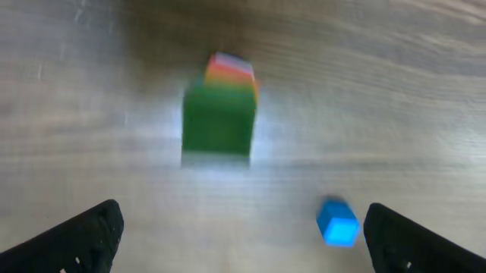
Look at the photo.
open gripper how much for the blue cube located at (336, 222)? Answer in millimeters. about 37 millimeters
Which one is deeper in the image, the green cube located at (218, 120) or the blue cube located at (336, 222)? the blue cube
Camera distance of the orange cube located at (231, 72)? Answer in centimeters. about 14.3 centimeters
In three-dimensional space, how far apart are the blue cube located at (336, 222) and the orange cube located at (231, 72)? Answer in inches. about 6.3 inches
